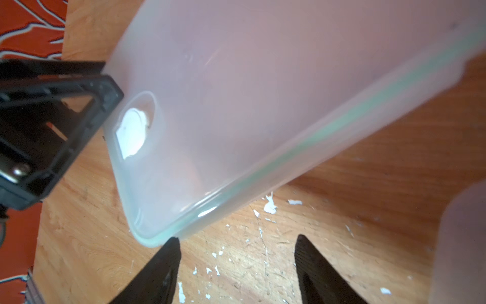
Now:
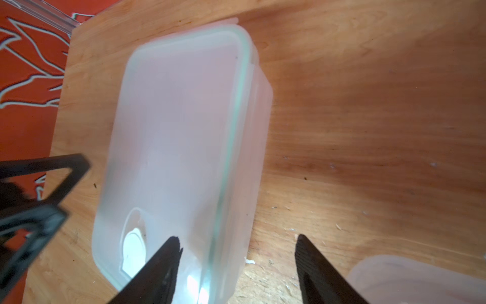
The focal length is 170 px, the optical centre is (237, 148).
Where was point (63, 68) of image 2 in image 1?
[63, 19]
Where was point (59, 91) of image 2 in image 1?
[60, 45]
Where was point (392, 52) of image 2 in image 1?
out of view
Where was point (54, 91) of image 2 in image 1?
[55, 44]
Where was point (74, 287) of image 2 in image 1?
[86, 243]
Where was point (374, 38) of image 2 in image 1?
out of view
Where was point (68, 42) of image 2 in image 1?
out of view
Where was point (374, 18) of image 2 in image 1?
out of view
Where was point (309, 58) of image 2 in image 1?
out of view
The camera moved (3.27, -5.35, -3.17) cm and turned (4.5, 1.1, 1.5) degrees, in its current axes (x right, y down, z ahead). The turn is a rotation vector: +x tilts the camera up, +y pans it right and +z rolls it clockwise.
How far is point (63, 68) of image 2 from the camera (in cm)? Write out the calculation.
In image 1: (63, 19)
Lens distortion: small, but non-square pixels can throw off triangulation
Estimated depth ≈ 48.8 cm
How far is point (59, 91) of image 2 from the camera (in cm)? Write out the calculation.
In image 1: (60, 45)
Lens distortion: small, but non-square pixels can throw off triangulation
Estimated depth ≈ 48.6 cm
